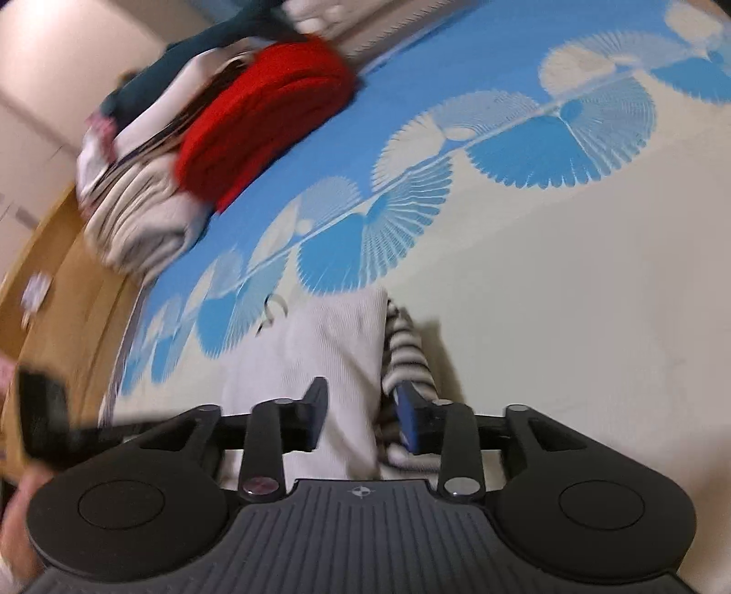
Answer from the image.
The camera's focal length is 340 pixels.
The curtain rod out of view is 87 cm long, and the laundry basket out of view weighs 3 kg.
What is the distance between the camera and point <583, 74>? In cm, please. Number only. 31
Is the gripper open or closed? The gripper is open.
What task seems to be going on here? Handling or folding laundry
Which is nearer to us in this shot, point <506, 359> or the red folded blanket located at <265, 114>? point <506, 359>
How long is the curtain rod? The curtain rod is 87 cm long.
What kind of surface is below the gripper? A pale surface with a blue fan-patterned border
